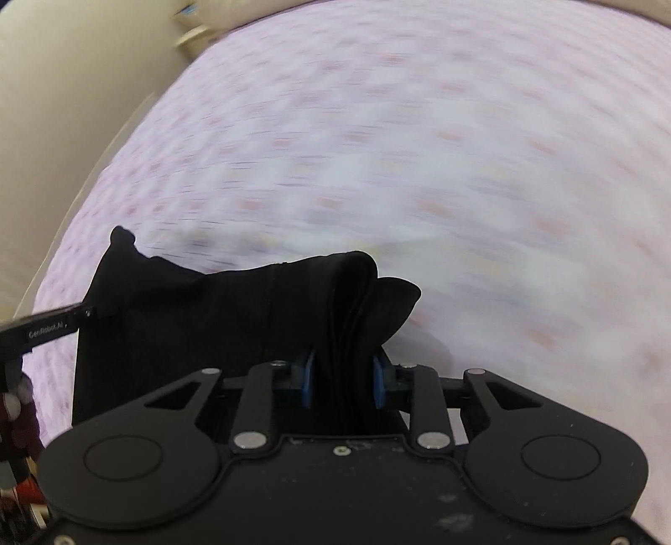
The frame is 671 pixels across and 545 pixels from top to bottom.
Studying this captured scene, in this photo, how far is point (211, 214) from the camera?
303 millimetres

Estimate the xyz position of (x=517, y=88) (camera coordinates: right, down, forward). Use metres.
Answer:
(0.173, -0.185, 0.238)

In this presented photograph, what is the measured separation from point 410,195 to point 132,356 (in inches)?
10.11

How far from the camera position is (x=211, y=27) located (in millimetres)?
678

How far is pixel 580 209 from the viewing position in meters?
0.176

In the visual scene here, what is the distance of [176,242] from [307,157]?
0.169 metres

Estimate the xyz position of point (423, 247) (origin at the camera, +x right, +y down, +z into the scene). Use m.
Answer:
(0.053, -0.017, 0.208)

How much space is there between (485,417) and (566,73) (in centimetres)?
37.0

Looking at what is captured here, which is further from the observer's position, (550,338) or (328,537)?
(550,338)

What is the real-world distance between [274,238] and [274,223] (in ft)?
0.054

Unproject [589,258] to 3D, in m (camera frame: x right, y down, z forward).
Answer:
(0.164, -0.010, 0.162)

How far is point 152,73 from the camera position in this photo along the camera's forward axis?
3.688 feet

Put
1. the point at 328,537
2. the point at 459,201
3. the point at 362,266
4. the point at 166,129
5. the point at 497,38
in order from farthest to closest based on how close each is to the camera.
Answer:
the point at 166,129, the point at 497,38, the point at 459,201, the point at 362,266, the point at 328,537

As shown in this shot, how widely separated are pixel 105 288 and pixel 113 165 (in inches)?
20.93

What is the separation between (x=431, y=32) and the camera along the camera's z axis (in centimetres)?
32.9

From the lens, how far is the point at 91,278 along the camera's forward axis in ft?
1.203

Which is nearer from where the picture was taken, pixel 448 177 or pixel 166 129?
pixel 448 177

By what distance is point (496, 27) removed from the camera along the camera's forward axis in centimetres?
29.6

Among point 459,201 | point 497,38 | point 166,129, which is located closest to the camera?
point 459,201

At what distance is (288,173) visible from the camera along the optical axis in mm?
285

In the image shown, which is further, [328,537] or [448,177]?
[448,177]

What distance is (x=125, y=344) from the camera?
20.9cm

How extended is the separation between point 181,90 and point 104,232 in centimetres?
40.4
